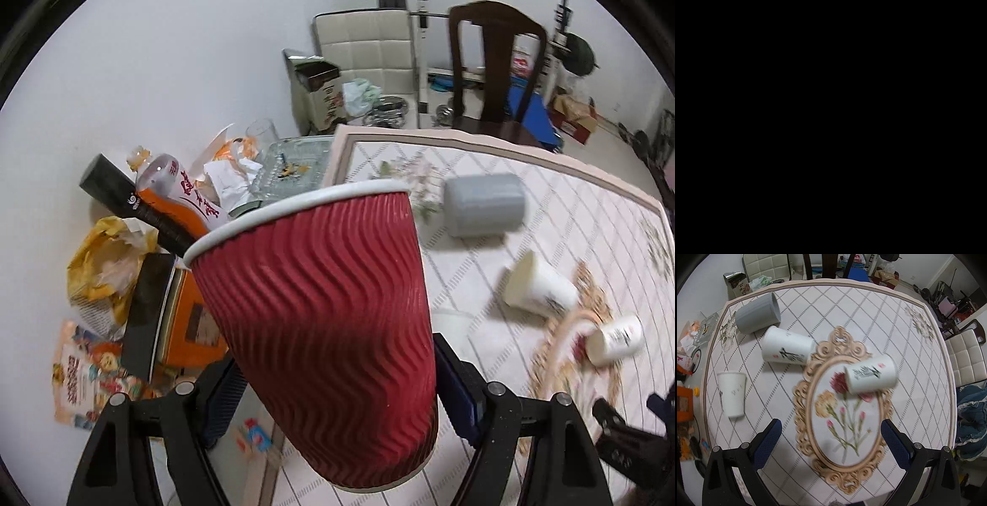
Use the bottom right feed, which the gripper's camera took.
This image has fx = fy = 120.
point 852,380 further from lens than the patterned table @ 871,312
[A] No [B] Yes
A
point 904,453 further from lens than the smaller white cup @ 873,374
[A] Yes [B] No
B
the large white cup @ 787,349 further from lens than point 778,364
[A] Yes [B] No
B
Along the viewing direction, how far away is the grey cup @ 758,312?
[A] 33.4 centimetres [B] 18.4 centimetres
B
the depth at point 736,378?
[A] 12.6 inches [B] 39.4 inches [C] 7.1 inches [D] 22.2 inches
C
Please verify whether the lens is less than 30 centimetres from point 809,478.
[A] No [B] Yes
B
